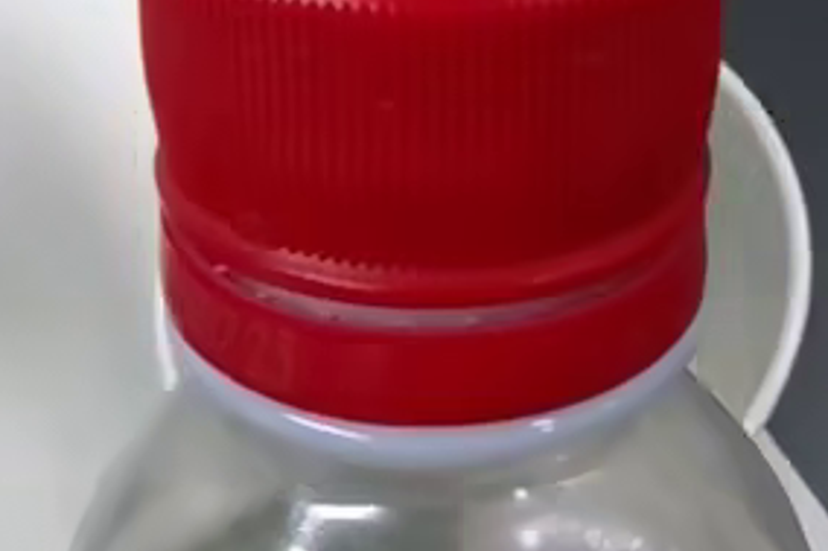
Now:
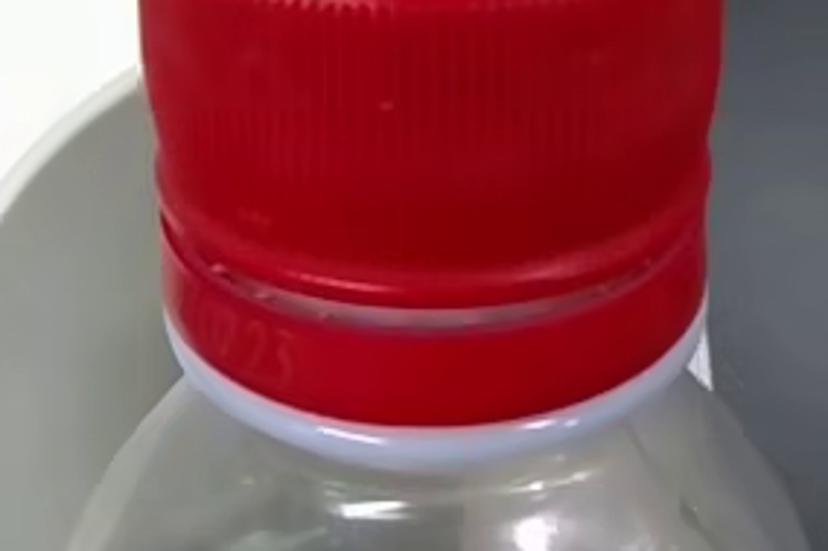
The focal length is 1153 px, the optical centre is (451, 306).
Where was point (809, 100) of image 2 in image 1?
out of view
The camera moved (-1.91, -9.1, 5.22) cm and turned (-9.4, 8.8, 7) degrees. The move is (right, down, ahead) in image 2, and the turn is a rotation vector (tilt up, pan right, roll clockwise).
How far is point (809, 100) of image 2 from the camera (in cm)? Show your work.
Same point in image 1: out of view, so can't triangulate
Depth by eye ≈ 127.8 cm
